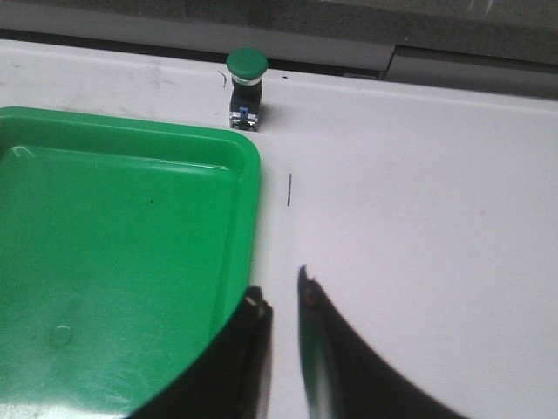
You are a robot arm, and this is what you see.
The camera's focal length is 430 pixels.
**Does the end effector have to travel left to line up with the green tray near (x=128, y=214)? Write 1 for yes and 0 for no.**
1

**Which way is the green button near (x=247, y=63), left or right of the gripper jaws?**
Left.

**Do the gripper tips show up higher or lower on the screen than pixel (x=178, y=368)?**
Higher.

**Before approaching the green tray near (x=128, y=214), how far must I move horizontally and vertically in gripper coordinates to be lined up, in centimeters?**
Left 13.4 centimeters / down 7.4 centimeters.

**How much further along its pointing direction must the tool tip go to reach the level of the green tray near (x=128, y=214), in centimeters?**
25.0 centimeters.

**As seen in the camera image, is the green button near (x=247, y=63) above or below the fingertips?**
Above.

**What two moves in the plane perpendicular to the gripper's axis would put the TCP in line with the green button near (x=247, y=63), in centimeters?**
Left 3.2 centimeters / up 4.9 centimeters.

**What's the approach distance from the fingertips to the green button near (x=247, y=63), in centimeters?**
31.3 centimeters.

